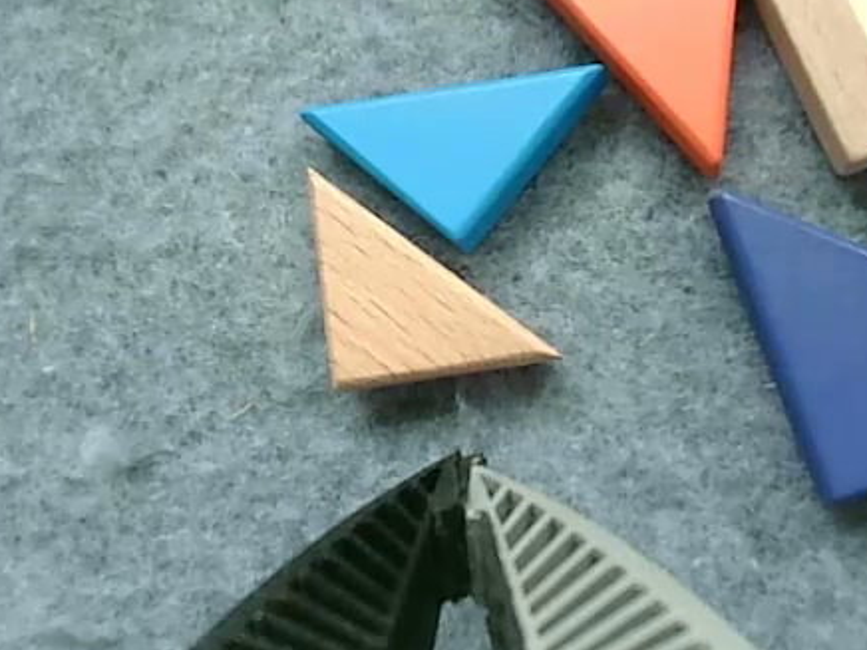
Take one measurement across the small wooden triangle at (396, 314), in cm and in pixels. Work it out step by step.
Actual size ≈ 2.4 cm
Endpoints: (342, 389), (436, 261)
Size in the image = sqrt((436 - 342)^2 + (389 - 261)^2) = 159 px
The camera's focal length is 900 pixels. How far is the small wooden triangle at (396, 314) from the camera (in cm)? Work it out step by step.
Depth = focal length * actual size / size in the image = 900 * 2.4 / 159 = 13.6 cm
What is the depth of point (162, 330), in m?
0.149
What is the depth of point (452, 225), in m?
0.133
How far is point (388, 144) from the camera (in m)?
0.136
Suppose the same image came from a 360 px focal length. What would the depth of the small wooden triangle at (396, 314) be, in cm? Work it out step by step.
Depth = focal length * actual size / size in the image = 360 * 2.4 / 159 = 5.4 cm
